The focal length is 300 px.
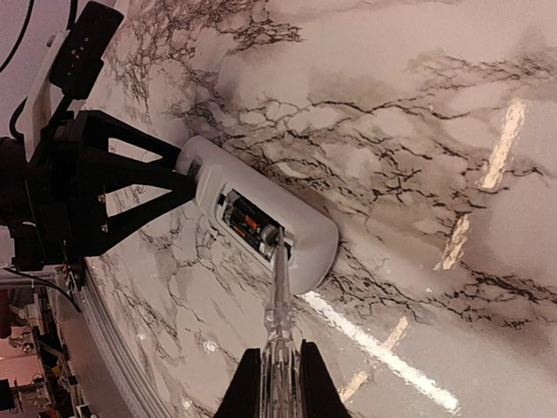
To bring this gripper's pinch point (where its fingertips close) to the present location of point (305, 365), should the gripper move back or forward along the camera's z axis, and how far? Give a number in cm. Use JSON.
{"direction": "back", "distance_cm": 1.7}

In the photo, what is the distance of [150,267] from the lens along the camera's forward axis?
28.3cm

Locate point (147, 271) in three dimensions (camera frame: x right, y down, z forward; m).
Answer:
(-0.128, 0.066, 0.287)

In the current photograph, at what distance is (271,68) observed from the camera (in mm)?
183

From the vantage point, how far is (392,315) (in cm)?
13.1

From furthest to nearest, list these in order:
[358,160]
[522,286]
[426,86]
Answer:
[358,160], [426,86], [522,286]

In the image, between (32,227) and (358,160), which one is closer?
(358,160)

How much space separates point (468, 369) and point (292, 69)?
19.0cm

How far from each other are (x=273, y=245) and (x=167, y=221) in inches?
5.62

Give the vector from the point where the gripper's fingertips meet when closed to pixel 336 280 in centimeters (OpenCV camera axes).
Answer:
(3.2, -1.3, 5.8)

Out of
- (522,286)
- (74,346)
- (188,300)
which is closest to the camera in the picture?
(522,286)

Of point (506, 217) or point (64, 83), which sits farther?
point (64, 83)

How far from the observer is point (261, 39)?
19.0 centimetres

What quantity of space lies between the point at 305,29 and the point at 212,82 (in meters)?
0.090

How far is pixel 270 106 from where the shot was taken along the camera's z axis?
184 mm

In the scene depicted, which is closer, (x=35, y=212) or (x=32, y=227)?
(x=35, y=212)

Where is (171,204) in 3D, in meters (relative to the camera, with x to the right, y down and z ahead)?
(-0.065, -0.002, 0.186)

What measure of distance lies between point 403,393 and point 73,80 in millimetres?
237

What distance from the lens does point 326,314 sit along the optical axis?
0.507 ft

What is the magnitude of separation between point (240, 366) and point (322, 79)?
0.484ft

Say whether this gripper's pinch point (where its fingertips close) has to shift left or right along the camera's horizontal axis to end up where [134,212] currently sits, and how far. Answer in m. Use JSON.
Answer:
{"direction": "left", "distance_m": 0.089}

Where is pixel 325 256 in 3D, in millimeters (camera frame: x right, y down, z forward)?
(26, 24, 144)

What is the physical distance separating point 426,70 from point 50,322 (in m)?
1.600

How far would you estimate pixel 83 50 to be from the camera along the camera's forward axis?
12.0 cm

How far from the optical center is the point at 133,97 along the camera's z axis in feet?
1.081

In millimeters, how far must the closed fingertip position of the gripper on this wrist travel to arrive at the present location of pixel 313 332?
71

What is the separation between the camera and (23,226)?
423 mm
